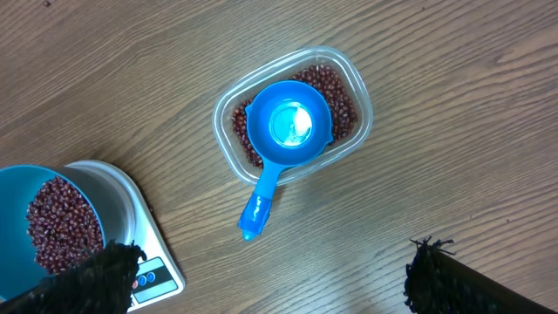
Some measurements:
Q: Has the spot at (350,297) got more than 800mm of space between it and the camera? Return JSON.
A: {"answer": false}
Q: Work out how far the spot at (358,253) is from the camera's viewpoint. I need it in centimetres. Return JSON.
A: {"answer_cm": 37.2}
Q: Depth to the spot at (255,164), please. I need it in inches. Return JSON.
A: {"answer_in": 12.3}
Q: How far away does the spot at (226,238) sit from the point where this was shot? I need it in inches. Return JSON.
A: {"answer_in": 15.3}
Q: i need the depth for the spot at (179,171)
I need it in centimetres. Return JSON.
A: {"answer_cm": 38.5}
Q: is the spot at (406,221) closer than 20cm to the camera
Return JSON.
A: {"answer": false}
